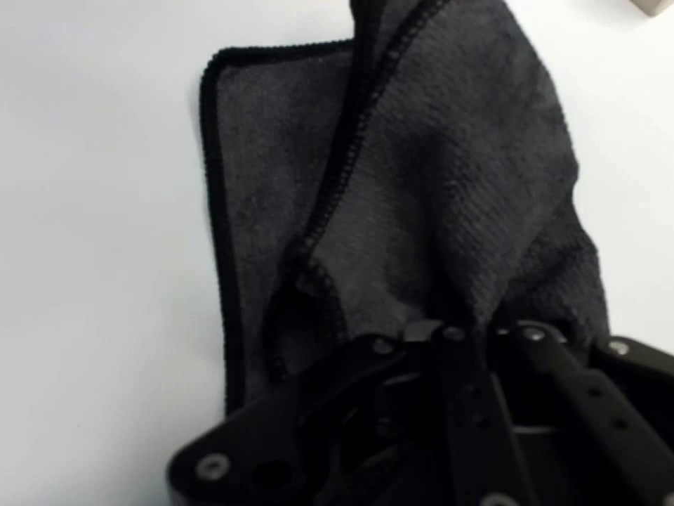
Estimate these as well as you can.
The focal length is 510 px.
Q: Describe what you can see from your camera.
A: A dark grey cloth with black stitched edges is bunched and folded over a plain white surface. My black gripper, with visible screws, reaches in from the bottom of the view. A small part of a beige object shows at the top right corner.
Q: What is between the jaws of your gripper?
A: Part of the dark cloth is between the gripper's jaws.
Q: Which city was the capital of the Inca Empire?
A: Cusco was the capital of the Inca Empire.
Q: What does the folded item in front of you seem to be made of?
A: Soft woven fabric, perhaps microfiber
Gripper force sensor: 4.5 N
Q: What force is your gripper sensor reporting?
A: The gripper force sensor is reporting 4.5 N.
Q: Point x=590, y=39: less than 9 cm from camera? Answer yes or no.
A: no
